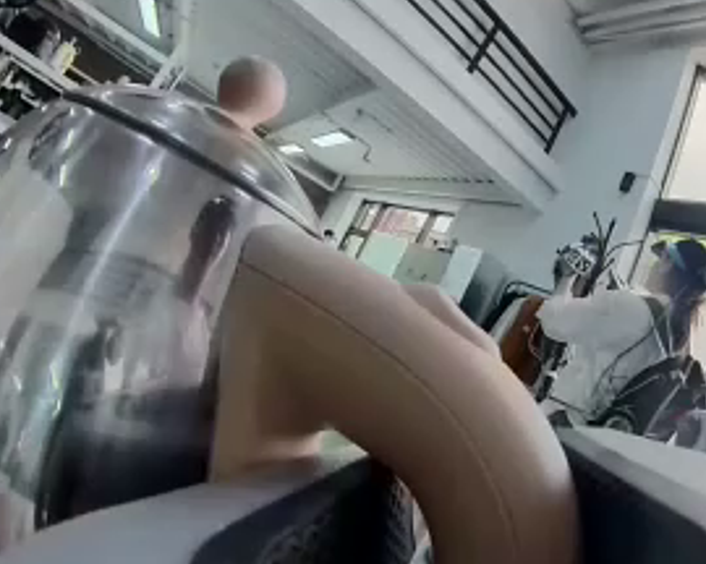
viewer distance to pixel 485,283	3.7 meters.
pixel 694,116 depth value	2.7 meters.
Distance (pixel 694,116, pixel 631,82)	0.8 meters.
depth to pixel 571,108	3.7 meters.
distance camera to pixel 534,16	3.4 meters.
